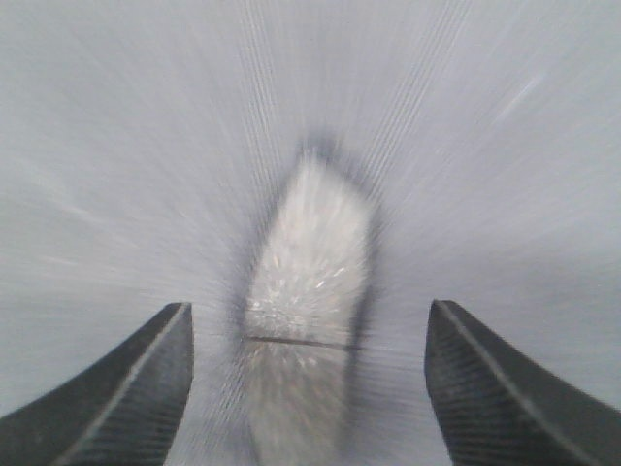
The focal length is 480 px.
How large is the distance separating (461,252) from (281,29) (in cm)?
9.2

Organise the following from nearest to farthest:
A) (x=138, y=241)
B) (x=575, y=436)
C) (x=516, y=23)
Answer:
(x=575, y=436)
(x=516, y=23)
(x=138, y=241)

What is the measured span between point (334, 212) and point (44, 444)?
0.11m

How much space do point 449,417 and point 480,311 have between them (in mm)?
62

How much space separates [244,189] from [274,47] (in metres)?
0.05

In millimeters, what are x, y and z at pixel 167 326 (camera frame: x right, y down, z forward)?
(-30, 23, 101)

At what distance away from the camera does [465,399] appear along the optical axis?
0.10 metres

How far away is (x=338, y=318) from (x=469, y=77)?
0.09 meters

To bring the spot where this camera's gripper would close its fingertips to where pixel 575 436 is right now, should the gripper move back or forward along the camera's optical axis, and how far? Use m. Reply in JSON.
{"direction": "back", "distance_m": 0.055}

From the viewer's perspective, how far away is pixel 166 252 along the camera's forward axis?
168 millimetres

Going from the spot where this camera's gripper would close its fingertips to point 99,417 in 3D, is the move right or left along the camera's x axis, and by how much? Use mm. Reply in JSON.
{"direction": "left", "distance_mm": 30}

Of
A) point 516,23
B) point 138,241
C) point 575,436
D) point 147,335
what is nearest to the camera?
point 575,436

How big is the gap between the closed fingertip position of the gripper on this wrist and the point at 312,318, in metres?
0.04

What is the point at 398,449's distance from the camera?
0.554 ft

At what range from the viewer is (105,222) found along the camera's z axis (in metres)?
0.17

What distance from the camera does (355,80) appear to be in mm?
154

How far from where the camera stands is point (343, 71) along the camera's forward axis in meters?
0.15

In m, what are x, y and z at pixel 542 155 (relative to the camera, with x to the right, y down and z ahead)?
(0.073, -0.019, 0.152)

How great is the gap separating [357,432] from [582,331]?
82mm

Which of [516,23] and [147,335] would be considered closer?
[147,335]

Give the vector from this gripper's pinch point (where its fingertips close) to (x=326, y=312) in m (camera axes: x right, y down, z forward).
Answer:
(0.006, 0.002, 0.044)

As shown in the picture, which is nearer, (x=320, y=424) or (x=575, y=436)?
(x=575, y=436)

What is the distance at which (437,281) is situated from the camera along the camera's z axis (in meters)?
0.16

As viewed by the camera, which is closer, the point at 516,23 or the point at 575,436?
the point at 575,436

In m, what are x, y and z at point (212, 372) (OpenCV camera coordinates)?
(-0.035, 0.055, 0.173)

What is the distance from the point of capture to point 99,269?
171mm

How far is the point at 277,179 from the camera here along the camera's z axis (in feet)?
0.53
